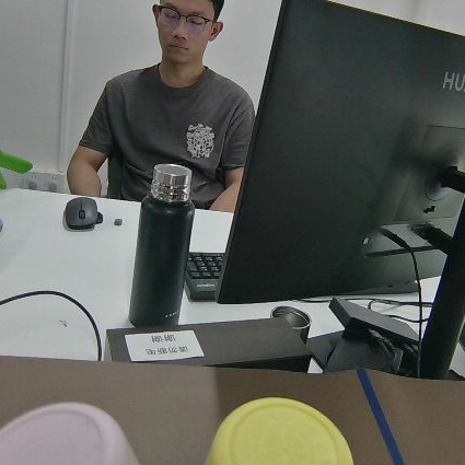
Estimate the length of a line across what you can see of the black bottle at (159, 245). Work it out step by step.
True span ≈ 6.5 cm
Edge pixels: (137, 243), (187, 249)
Span in pixels = √((187 − 137)² + (249 − 243)²) = 50 px
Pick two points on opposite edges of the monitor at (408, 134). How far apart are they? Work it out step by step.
True span ≈ 31.8 cm
Edge pixels: (369, 291), (435, 29)
Span in pixels = √((435 − 369)² + (291 − 29)²) = 270 px
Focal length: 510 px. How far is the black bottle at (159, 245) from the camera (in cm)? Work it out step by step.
Distance = focal length × true span ÷ span in pixels = 510 × 6.5 ÷ 50 = 66.3 cm
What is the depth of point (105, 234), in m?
0.953
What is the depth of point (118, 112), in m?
1.468
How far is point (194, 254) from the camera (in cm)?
90.3
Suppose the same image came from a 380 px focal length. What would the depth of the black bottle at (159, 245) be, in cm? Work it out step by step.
Distance = focal length × true span ÷ span in pixels = 380 × 6.5 ÷ 50 = 49.4 cm
